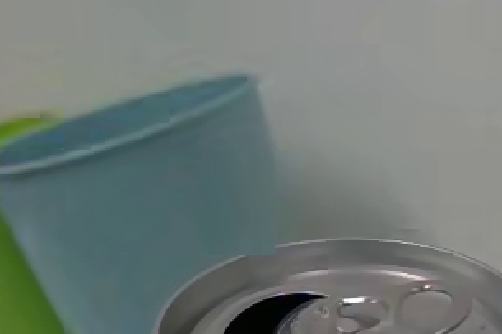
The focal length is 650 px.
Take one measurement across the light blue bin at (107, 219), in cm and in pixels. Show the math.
Physical size: about 13.7 cm
Edge pixels: (63, 321), (274, 207)
Apparent size = sqrt((274 - 63)^2 + (321 - 207)^2) = 240 px
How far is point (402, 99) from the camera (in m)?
0.463
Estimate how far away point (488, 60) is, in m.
0.428
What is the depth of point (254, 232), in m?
0.353
